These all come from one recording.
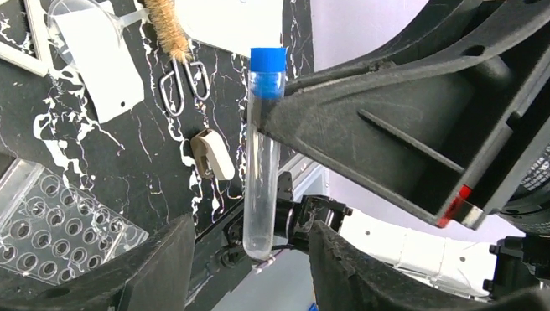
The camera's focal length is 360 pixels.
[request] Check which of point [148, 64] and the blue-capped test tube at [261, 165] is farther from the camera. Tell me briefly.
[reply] Point [148, 64] is deeper.
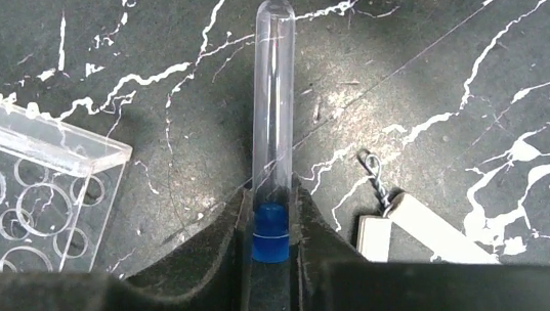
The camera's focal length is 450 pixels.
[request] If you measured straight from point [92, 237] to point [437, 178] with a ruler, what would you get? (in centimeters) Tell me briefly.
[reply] 12.2cm or so.
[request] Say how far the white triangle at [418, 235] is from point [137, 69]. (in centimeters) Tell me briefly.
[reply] Looks like 10.9cm.
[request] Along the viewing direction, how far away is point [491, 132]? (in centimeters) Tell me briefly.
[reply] 14.9cm or so.
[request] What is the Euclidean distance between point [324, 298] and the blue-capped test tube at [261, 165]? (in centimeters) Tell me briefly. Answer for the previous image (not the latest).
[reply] They're about 5.2cm apart.
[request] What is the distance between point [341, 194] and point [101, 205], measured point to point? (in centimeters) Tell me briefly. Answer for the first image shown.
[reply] My estimate is 62.7cm.
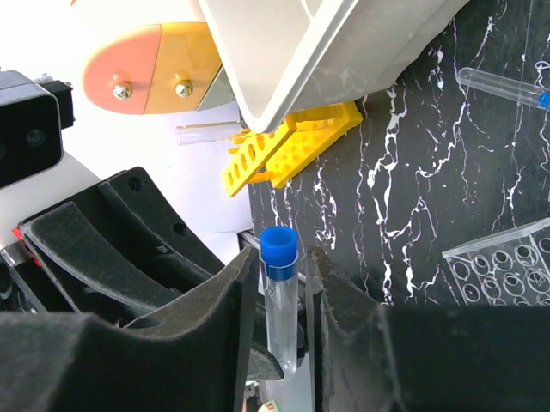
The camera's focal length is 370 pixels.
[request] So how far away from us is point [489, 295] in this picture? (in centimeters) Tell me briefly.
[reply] Somewhere near 30.1cm.
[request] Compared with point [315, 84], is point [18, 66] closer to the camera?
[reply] Nope
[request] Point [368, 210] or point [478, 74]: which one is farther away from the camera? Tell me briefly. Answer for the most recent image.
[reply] The more distant is point [368, 210].
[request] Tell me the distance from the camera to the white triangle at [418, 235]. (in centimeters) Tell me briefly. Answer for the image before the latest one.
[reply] Roughly 14.7cm from the viewpoint.
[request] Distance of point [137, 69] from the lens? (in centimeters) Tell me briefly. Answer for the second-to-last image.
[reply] It's 14.9cm away.
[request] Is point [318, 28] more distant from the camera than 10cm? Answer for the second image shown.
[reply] Yep
